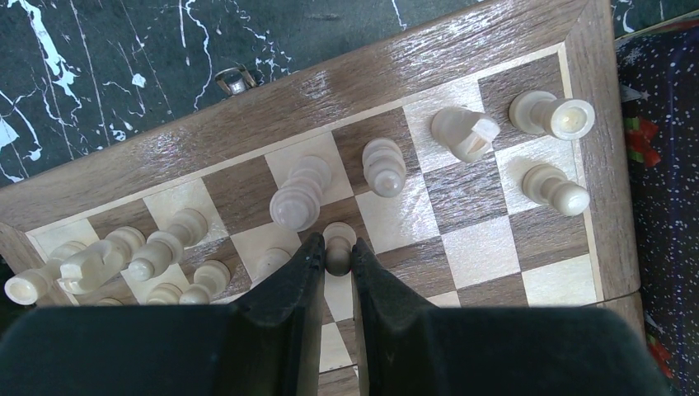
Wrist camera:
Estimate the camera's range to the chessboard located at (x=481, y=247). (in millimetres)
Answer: ~161 millimetres
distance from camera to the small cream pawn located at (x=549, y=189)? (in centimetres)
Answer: ~13 centimetres
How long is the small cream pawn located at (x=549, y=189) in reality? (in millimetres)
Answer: ~28 millimetres
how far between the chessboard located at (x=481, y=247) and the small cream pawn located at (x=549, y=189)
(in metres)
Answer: ~0.04 metres
